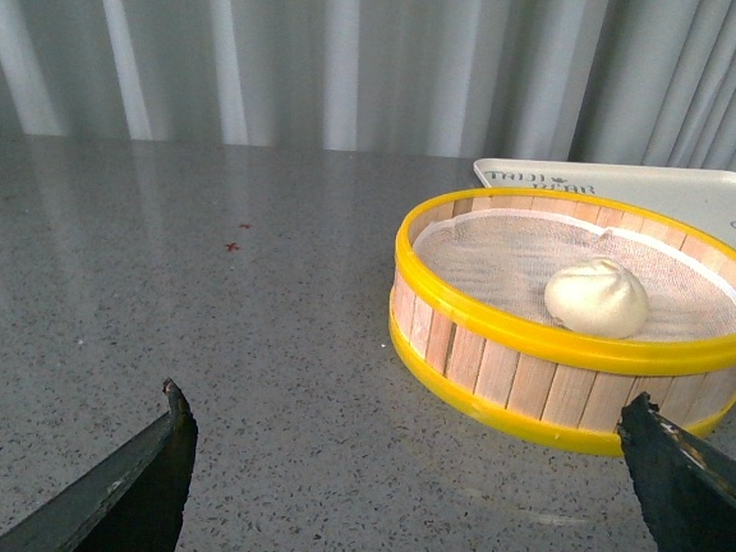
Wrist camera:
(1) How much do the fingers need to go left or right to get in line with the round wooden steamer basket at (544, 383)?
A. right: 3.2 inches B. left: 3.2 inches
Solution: A
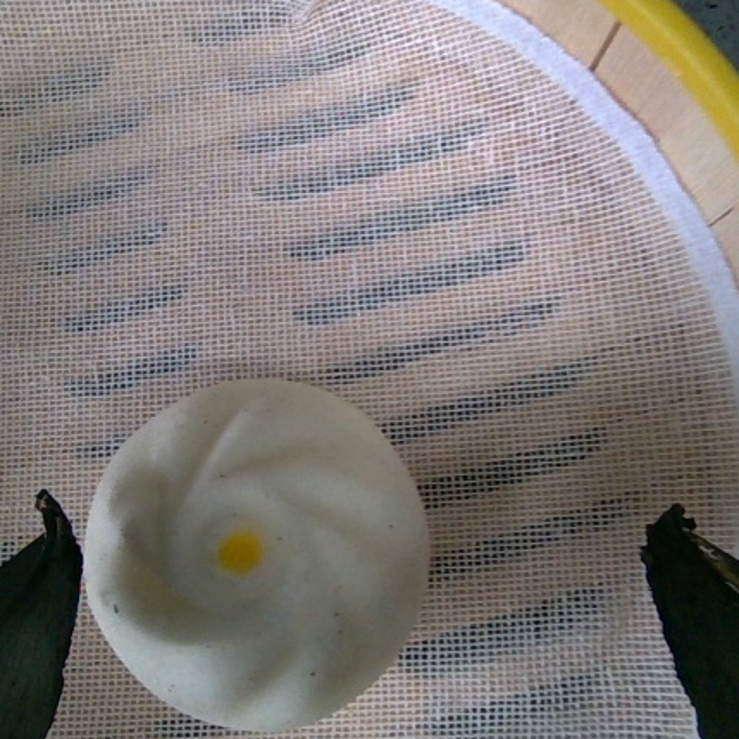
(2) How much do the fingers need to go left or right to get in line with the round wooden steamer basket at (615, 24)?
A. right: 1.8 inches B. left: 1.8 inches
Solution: A
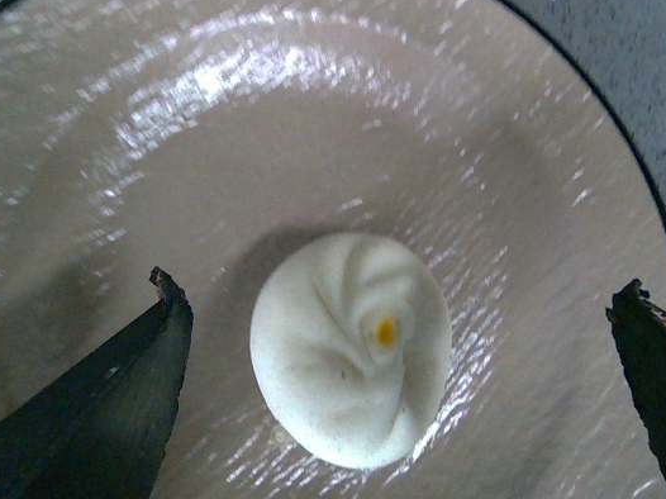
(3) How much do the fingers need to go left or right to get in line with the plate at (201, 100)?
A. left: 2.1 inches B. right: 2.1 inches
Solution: A
